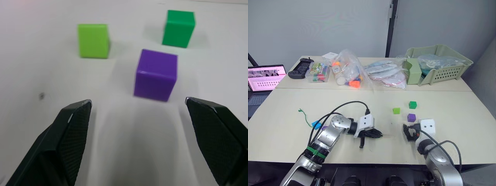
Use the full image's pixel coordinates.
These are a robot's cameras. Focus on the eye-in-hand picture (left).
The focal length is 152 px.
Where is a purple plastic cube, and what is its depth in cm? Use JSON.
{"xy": [156, 74], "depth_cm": 10.8}
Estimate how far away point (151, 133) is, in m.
0.108
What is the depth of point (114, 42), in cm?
18.1
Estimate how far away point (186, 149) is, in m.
0.100
